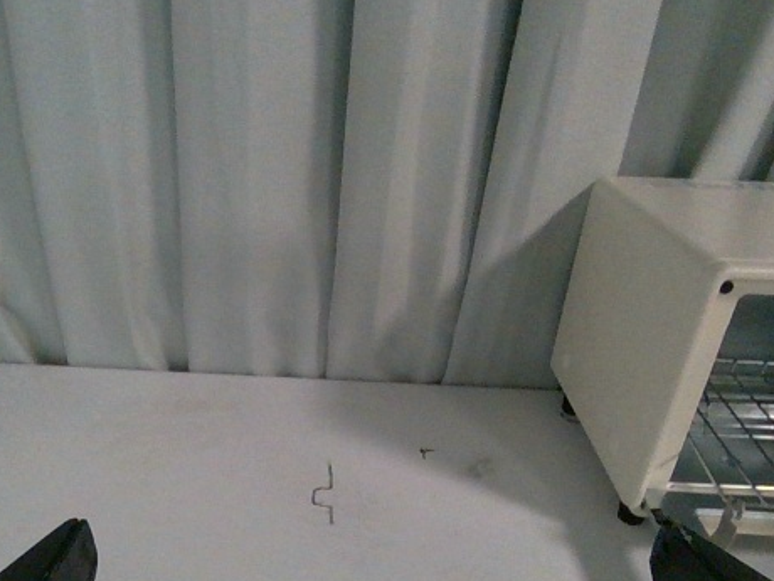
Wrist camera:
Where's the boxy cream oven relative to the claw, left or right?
right
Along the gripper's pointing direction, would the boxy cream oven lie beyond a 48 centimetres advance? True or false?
false
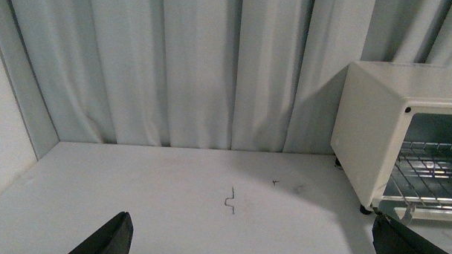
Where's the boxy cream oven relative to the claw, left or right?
right
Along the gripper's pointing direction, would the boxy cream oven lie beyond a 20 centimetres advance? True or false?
true
